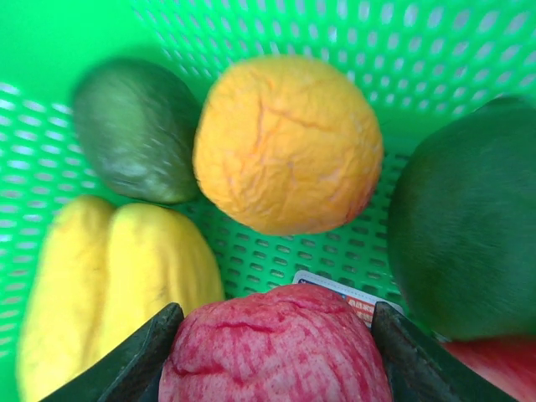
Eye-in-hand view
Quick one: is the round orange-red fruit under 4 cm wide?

no

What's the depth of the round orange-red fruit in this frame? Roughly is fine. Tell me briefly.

I'd say 11 cm.

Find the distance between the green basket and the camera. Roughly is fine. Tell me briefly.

Depth: 11 cm.

